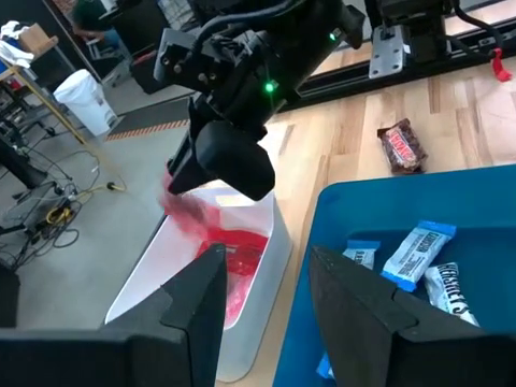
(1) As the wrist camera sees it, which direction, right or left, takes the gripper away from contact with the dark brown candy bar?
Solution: Left
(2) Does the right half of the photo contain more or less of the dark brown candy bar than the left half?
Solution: More
